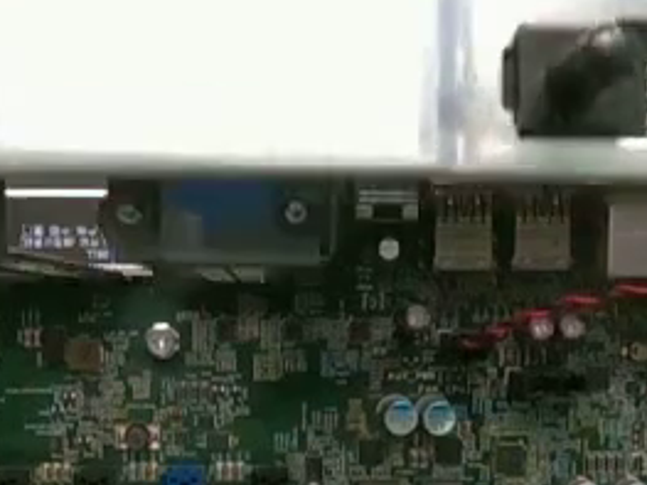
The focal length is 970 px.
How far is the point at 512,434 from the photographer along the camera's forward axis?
0.232 m

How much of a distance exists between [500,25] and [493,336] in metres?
0.132

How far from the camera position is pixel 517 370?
0.230 meters

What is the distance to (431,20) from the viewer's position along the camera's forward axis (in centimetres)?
8.3

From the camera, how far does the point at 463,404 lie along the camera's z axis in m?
0.231

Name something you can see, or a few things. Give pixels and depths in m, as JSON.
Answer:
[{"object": "motherboard", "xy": [291, 483], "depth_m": 0.227}]

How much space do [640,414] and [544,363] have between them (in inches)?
1.13

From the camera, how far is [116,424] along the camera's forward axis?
0.226 metres

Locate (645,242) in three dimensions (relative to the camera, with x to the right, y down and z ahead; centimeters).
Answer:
(6.9, 0.0, 20.8)

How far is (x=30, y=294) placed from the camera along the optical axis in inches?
8.93

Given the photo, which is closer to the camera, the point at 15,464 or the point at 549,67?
the point at 549,67

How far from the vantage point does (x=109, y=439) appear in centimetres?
22.6

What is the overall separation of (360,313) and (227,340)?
32 millimetres

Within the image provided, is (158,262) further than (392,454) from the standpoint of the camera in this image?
No

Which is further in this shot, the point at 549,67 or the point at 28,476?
the point at 28,476

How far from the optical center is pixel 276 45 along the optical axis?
0.081 m

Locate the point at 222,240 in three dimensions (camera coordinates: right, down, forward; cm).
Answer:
(-1.3, 0.0, 12.2)

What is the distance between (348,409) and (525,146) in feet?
0.506
